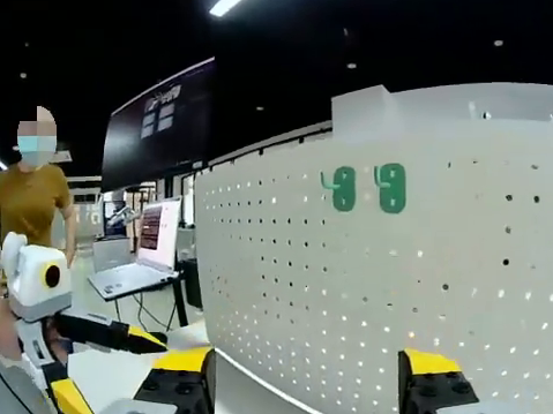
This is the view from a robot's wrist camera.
Which is further into the scene, the spot at pixel (x=288, y=398) or the dark screen at (x=166, y=117)? Return JSON.
Answer:
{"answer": "dark screen at (x=166, y=117)"}
Tell me the distance between the camera and the open laptop at (x=139, y=260). In mm, please. No need to be exact. Return JSON.
Answer:
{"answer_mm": 862}
between the spot at pixel (x=355, y=219) and the white perforated mounting plate at (x=473, y=288) which is further from camera
Return JSON.
Answer:
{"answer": "spot at pixel (x=355, y=219)"}
How far away from the viewer does the spot at pixel (x=192, y=286) sit (mm)? No need to be exact. Return JSON.
Answer:
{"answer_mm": 2633}
Length of the straight line joining the spot at pixel (x=288, y=398) and the white perforated mounting plate at (x=473, y=288) (mm)? No need to be exact. Return JSON.
Answer:
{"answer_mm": 319}
